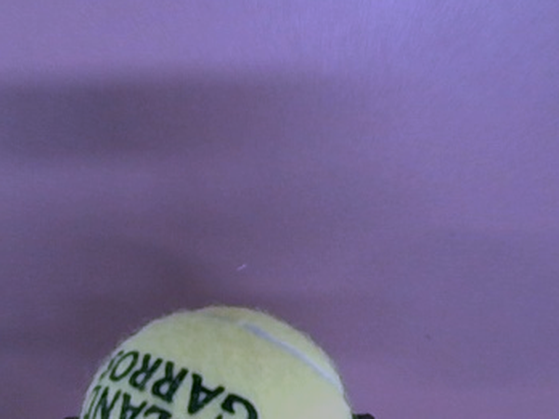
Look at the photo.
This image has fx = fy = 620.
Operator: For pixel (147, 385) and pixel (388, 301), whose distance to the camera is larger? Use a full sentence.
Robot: Comparing pixel (147, 385) with pixel (388, 301), the object at greater depth is pixel (388, 301).
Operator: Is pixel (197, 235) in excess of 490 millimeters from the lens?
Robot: No
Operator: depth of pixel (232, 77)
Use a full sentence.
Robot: Looking through the camera, pixel (232, 77) is about 230 millimeters away.
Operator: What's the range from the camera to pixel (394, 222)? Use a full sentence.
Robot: From the lens, pixel (394, 222) is about 245 millimeters away.
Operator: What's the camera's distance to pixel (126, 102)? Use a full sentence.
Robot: The depth at pixel (126, 102) is 232 millimeters.
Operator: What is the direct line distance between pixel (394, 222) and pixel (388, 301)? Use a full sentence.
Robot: The vector from pixel (394, 222) to pixel (388, 301) has a length of 33 millimeters.
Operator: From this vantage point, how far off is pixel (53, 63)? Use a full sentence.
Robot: Along the camera's viewing axis, pixel (53, 63) is 228 millimeters out.
